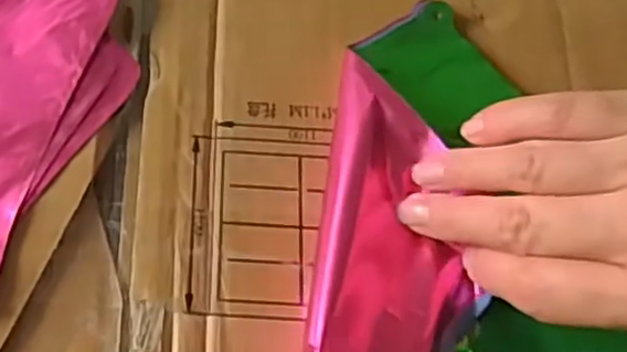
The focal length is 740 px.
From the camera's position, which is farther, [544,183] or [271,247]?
[271,247]

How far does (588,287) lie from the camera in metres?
0.243

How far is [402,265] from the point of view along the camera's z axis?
0.288 m

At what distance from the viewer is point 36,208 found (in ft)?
0.932

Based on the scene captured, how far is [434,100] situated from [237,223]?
10.1 centimetres

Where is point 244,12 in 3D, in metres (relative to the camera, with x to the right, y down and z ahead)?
(-0.031, -0.074, 0.332)

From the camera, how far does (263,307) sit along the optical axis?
0.292 m

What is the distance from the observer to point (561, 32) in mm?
358

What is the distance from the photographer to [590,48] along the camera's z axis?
0.358 m

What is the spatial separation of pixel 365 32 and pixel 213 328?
0.148m

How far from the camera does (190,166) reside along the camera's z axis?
30.4 cm

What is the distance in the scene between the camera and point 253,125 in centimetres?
31.6

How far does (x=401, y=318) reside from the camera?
0.925 feet

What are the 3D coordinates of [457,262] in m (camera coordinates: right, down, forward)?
(0.053, 0.032, 0.299)

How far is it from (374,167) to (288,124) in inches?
1.68

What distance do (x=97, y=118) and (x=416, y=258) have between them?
0.460ft

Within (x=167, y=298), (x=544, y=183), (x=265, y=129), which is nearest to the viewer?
(x=544, y=183)

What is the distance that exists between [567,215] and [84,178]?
0.583 ft

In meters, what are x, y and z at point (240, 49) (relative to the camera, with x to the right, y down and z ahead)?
(-0.033, -0.057, 0.326)

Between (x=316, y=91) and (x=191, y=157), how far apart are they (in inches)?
2.47

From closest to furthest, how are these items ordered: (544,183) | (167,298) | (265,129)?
(544,183) < (167,298) < (265,129)

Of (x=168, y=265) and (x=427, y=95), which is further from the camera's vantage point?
(x=427, y=95)
